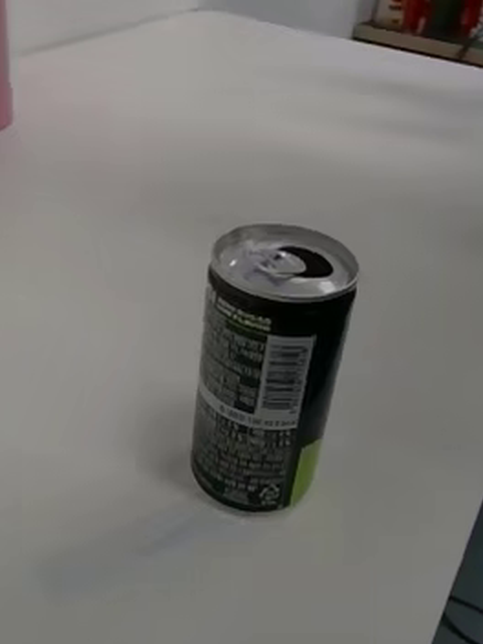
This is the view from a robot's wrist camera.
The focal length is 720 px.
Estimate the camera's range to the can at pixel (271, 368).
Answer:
Around 247 millimetres.
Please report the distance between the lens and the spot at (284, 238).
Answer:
Around 267 millimetres.
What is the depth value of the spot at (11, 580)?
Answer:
Around 248 millimetres.
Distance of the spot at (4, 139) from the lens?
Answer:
Around 588 millimetres.
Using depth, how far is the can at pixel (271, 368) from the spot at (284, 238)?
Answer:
Around 51 millimetres.
